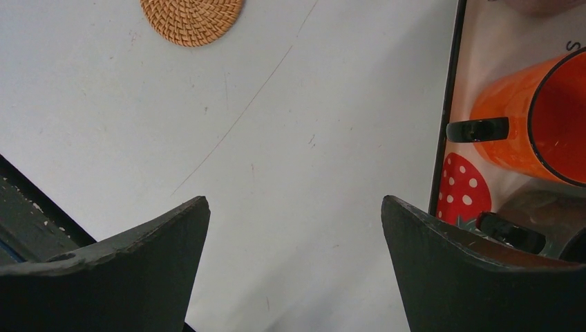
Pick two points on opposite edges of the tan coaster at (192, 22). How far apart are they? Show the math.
Real size ≈ 8.0 cm
Opposite edges: (150, 23), (233, 23)
Apparent size = 233 - 150 = 83 px
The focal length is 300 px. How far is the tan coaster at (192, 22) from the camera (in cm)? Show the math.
Depth = focal length · real size / apparent size = 300 · 8.0 / 83 = 28.9 cm
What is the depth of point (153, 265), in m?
0.093
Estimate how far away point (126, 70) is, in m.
0.290
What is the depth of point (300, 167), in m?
0.284
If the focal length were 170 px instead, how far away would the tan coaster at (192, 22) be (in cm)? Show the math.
Depth = focal length · real size / apparent size = 170 · 8.0 / 83 = 16.4 cm
